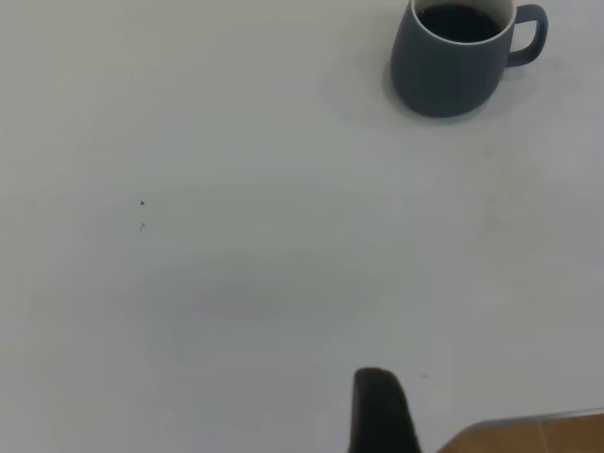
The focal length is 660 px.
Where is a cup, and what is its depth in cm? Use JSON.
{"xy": [454, 70], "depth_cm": 52.1}
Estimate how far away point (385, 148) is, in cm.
57.4
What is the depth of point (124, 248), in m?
0.550
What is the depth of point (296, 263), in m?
0.533
